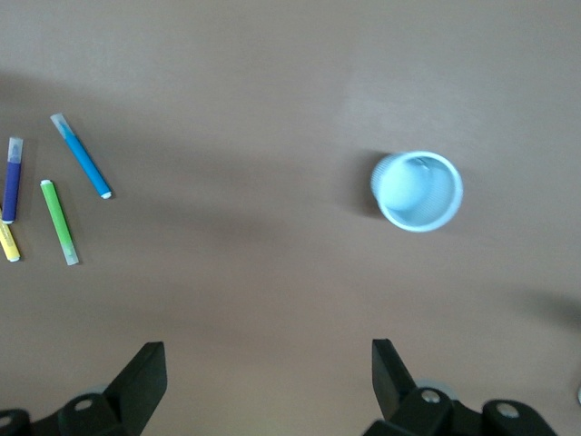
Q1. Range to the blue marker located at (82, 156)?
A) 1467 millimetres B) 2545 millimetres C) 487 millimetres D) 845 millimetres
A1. C

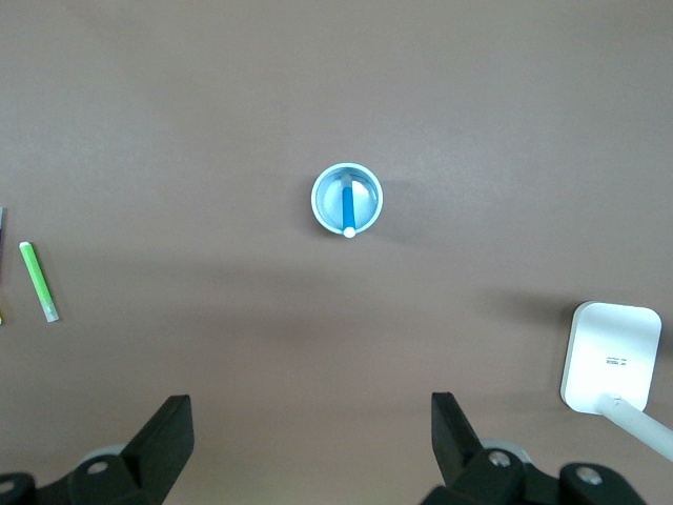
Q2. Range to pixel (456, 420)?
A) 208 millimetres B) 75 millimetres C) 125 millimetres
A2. C

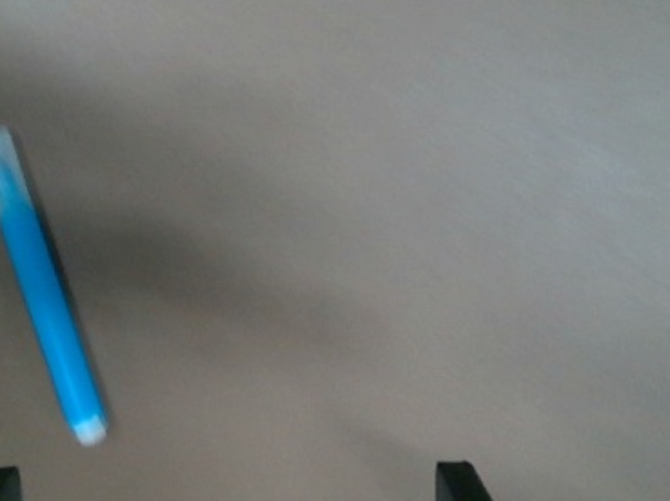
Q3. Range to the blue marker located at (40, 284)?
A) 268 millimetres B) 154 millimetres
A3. A

